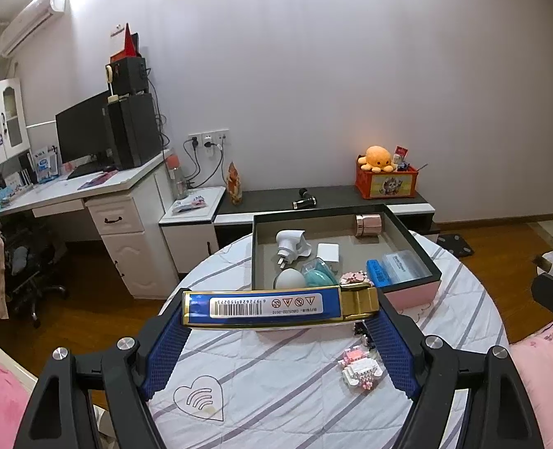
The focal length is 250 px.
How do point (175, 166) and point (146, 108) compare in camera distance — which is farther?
point (175, 166)

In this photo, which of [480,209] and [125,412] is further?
[480,209]

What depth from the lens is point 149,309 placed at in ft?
4.153

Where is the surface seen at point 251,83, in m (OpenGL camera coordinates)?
(-0.137, 0.766, -1.221)

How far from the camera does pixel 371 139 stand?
1.370 metres

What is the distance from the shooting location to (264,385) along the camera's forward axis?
0.260 metres

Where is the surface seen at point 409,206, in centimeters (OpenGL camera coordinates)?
(70.9, 9.5, -122.6)

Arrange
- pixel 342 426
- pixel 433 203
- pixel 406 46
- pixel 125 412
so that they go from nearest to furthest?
pixel 125 412, pixel 342 426, pixel 406 46, pixel 433 203

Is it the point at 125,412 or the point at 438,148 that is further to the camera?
the point at 438,148

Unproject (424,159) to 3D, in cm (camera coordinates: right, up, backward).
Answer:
(96.4, 42.1, -141.3)

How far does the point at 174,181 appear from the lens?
4.480 ft

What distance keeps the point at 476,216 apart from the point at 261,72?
1.922 m

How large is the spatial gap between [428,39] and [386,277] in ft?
5.065

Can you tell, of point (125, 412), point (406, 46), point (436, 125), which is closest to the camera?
point (125, 412)

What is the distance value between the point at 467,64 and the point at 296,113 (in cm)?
124.7

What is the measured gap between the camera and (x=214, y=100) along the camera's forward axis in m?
1.267

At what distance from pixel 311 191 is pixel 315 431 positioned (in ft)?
4.367

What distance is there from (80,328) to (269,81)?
181.3cm

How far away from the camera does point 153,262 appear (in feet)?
3.853

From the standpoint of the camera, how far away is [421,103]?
1231 millimetres

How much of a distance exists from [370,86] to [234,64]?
0.763 metres

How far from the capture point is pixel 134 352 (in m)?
0.065

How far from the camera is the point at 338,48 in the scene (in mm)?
1109
